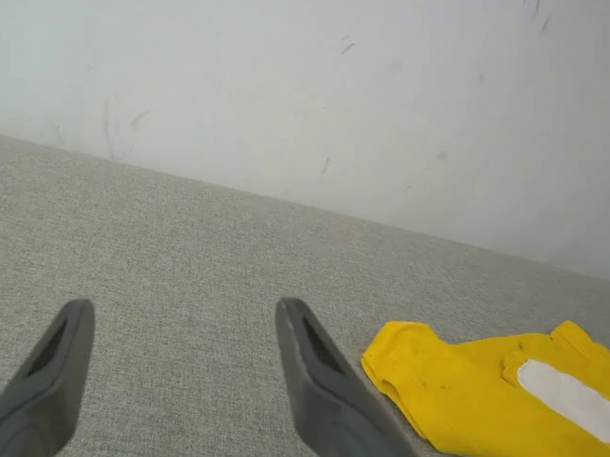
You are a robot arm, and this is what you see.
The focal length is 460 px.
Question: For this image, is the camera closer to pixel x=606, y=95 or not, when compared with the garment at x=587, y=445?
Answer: No

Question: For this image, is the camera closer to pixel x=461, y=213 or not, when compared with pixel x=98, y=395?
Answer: No

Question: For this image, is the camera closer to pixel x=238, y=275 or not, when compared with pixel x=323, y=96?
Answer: Yes

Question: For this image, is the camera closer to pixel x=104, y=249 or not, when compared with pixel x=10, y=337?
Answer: No

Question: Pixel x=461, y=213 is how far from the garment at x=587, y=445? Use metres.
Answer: 0.423 m

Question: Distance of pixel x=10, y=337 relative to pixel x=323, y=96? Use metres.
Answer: 0.420 m

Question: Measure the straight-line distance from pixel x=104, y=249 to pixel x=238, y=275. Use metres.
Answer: 0.088 m

